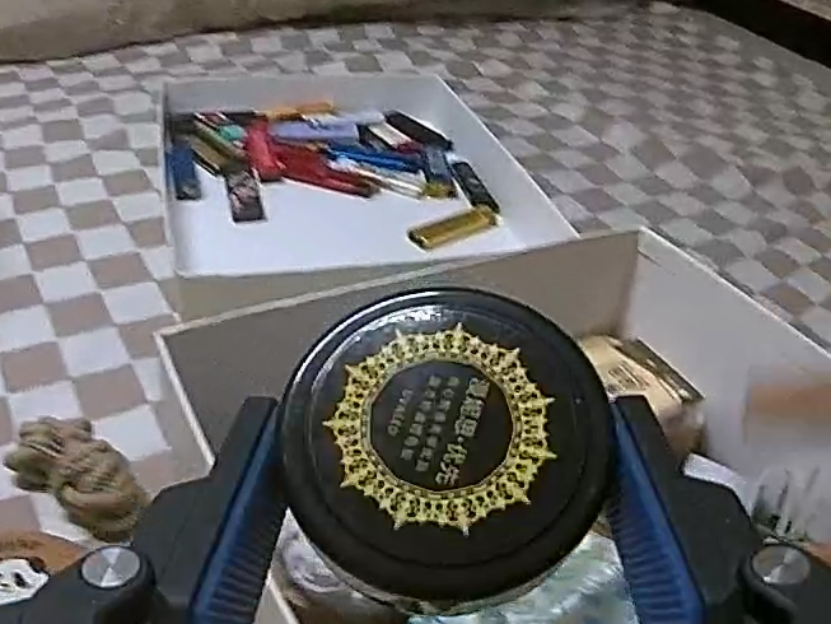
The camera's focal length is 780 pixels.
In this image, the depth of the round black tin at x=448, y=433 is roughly 101 mm.
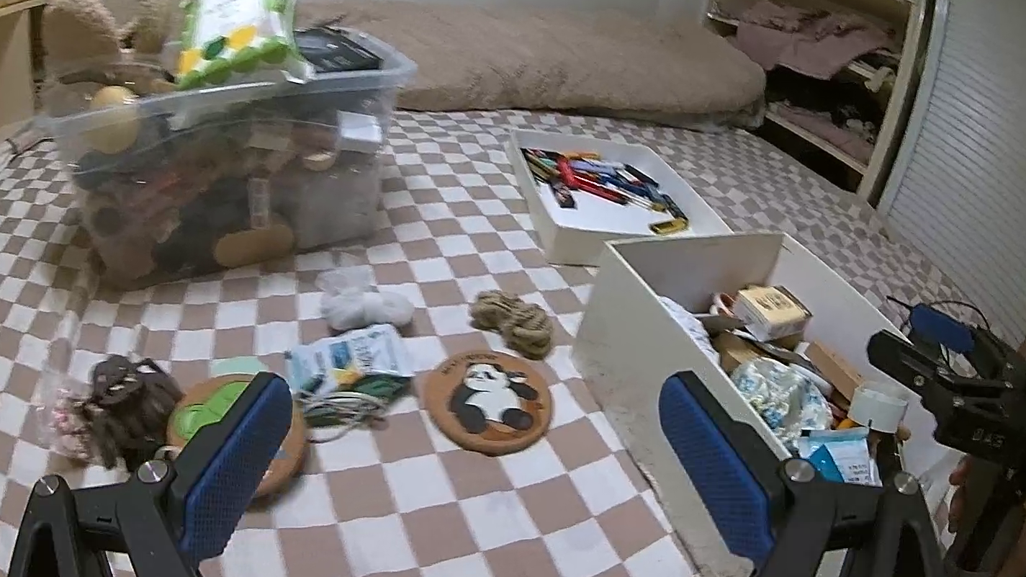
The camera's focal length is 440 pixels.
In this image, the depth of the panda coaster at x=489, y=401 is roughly 312 mm.
